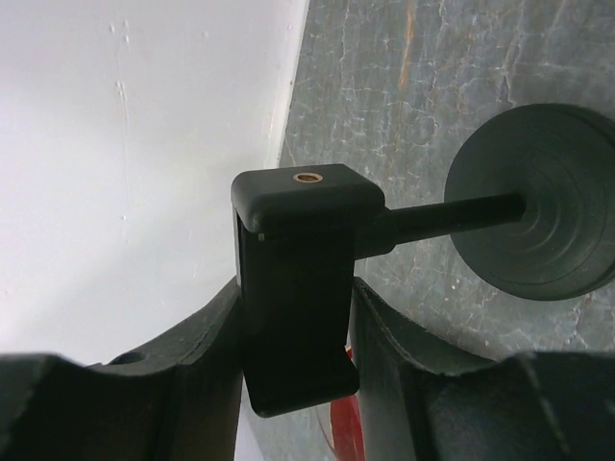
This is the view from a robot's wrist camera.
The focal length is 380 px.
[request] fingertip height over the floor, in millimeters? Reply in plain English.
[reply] I'd estimate 161 millimetres.
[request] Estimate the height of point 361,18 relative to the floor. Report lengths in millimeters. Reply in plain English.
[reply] Its height is 0 millimetres.
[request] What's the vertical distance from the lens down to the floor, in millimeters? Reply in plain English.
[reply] The camera is at 228 millimetres.
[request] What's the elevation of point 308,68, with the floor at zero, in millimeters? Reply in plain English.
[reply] It's 0 millimetres up.
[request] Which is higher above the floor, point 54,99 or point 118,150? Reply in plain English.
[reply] It's point 54,99.
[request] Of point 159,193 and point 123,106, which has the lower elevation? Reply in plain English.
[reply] It's point 159,193.
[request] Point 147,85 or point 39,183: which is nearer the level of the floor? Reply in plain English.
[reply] It's point 147,85.
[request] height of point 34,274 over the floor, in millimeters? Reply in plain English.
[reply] Its height is 310 millimetres.
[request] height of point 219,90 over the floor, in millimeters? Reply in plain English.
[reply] Its height is 77 millimetres.
